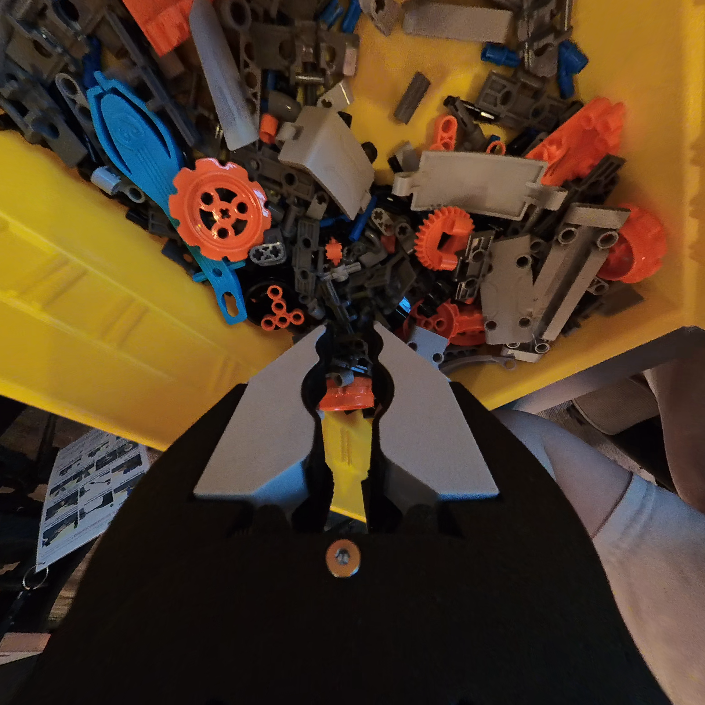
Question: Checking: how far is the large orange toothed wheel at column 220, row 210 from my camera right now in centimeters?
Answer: 12.6 centimetres

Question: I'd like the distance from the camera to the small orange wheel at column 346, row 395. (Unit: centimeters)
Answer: 15.6 centimetres

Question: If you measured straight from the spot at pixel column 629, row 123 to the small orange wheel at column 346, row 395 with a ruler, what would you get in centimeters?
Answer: 16.1 centimetres

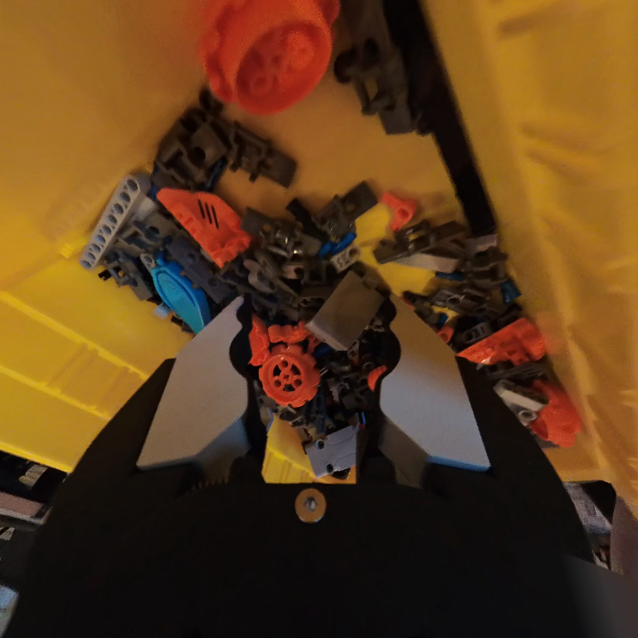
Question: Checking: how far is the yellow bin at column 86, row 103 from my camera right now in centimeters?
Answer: 6.6 centimetres

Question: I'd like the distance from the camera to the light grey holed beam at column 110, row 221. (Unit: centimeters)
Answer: 12.8 centimetres

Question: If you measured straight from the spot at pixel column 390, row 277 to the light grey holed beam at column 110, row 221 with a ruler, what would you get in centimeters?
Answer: 14.1 centimetres

